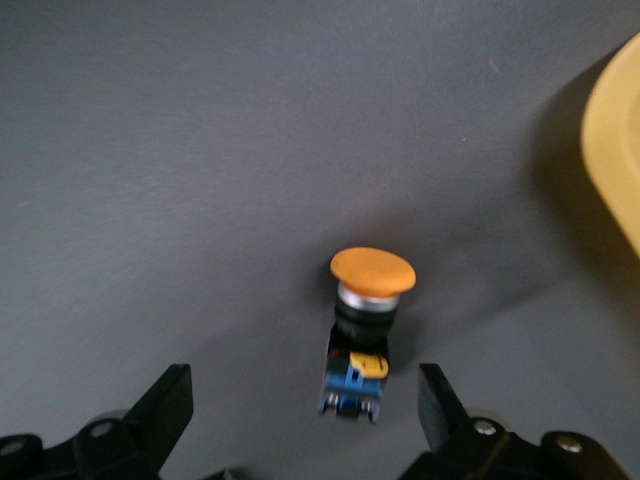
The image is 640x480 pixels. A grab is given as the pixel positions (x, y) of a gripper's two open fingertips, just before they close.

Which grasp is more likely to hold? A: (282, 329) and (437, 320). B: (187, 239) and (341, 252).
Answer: A

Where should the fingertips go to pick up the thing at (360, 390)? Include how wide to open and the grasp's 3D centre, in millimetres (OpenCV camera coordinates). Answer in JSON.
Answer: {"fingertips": [[311, 314], [409, 329]], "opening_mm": 50, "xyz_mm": [19, 41, 196]}

